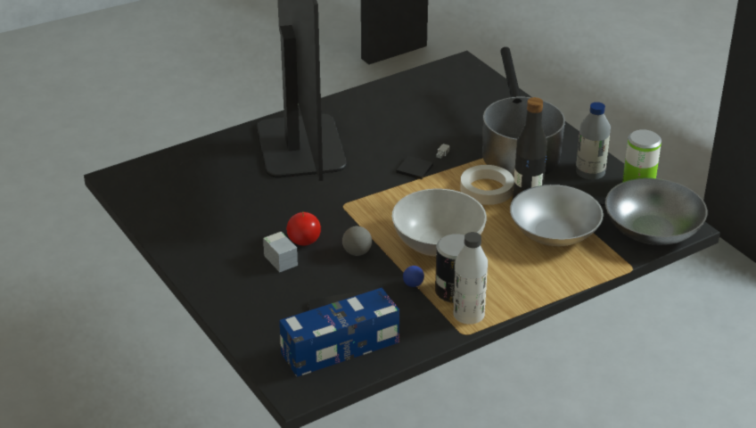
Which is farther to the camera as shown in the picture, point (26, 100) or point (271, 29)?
point (271, 29)

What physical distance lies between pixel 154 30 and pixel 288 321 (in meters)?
3.050

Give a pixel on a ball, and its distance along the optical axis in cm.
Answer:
[414,276], 254.6 cm

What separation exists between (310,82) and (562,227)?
57.3cm

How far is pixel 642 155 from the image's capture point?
2.750 metres

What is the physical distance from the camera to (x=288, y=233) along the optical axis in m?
2.655

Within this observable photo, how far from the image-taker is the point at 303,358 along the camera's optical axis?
92.82 inches

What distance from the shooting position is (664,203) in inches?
108.70

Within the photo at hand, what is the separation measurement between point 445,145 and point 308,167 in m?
0.297

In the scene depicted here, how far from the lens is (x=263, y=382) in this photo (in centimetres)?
236.5

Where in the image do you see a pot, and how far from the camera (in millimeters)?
[513,122], 2970 millimeters

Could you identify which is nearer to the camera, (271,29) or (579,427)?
(579,427)

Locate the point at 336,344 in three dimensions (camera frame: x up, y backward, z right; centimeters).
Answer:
(-22.5, -237.6, -7.1)

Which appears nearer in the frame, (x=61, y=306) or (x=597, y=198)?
(x=597, y=198)

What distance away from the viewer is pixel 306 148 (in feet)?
9.621

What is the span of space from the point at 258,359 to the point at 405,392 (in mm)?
1266

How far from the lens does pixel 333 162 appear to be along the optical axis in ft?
9.478

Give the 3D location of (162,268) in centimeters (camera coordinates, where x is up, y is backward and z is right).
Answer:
(-10.4, -261.6, -40.9)

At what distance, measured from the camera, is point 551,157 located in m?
2.853
